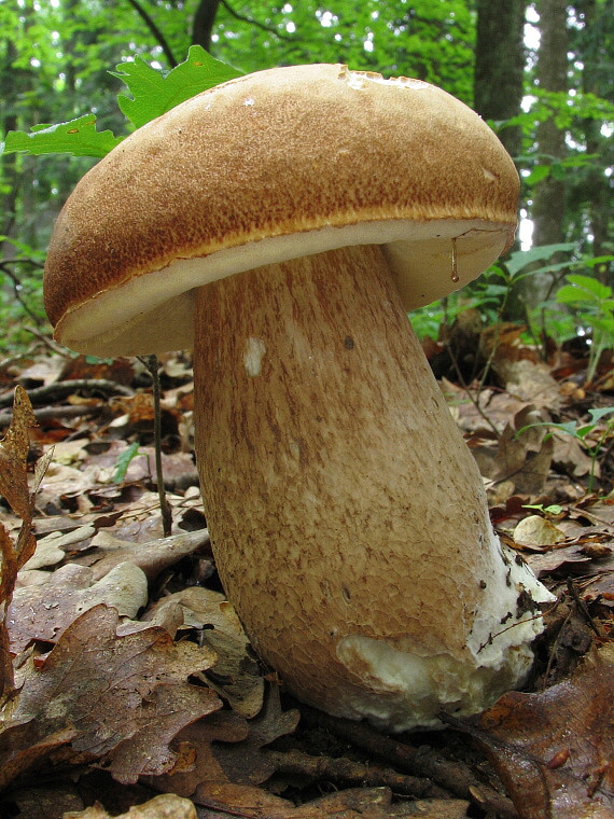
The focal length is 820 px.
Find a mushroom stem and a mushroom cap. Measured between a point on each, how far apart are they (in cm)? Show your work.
Mushroom stem: pixel (349, 495), depth ≈ 20.6 cm
Mushroom cap: pixel (277, 200), depth ≈ 17.2 cm
Difference in the image plane ≈ 6.7 cm
Depth difference = 20.6 - 17.2 = 3.4 cm
Distance = sqrt(difference in the image plane^2 + depth difference^2) = sqrt(6.7^2 + 3.4^2) = 7.5 cm
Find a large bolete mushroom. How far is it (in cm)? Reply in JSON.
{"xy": [320, 372], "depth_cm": 21.2}
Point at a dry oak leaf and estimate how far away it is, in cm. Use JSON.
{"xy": [319, 807], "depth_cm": 18.4}
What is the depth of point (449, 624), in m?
0.208
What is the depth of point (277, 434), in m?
0.212
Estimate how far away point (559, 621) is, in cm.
23.4
